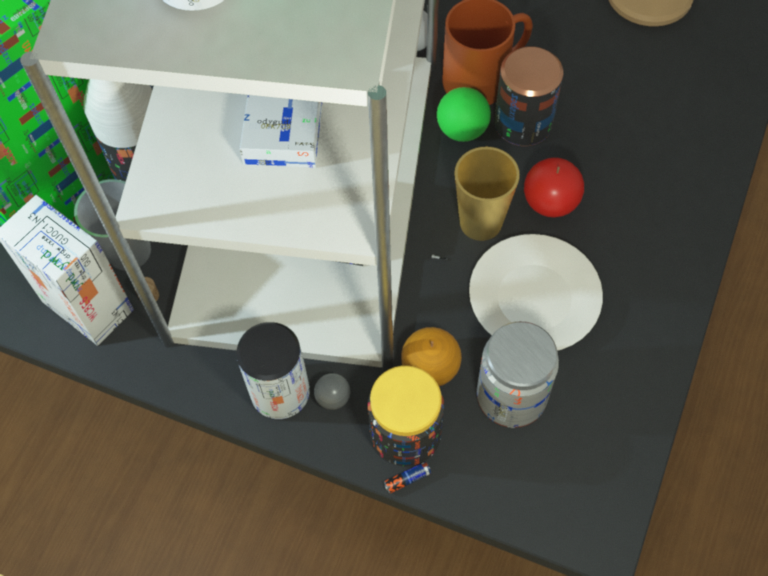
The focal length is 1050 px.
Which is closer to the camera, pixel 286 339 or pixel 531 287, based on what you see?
pixel 286 339

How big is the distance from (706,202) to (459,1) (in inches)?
17.25

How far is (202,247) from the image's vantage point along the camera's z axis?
125.4 centimetres

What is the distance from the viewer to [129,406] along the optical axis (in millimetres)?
2128

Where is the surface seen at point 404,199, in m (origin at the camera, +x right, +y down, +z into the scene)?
(0.025, -0.108, 1.280)

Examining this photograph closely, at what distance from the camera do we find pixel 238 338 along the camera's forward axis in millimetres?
1199

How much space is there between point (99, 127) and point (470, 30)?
49.6cm

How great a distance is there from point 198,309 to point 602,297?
0.47 meters

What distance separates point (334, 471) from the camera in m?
1.14

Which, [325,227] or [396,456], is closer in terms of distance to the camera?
[325,227]

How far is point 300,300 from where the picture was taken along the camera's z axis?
4.002ft

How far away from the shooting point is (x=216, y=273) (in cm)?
123.8

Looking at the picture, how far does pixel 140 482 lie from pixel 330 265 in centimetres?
100.0

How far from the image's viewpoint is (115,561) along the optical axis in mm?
1986

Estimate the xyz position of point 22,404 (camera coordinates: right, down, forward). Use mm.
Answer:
(-734, 236, 2134)

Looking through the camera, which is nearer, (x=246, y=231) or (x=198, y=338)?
(x=246, y=231)

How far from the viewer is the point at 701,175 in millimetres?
1308
